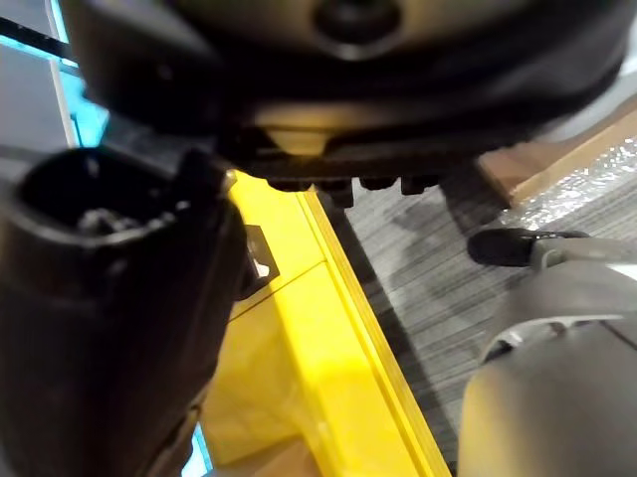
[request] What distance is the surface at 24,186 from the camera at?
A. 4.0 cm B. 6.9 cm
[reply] A
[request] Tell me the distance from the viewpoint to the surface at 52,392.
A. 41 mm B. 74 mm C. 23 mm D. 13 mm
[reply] A
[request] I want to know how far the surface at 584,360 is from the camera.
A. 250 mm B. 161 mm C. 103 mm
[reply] C
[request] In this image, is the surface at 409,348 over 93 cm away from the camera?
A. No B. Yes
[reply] A
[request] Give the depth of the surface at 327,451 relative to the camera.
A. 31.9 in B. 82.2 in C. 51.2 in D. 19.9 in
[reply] D
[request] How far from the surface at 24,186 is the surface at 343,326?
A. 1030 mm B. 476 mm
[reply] B
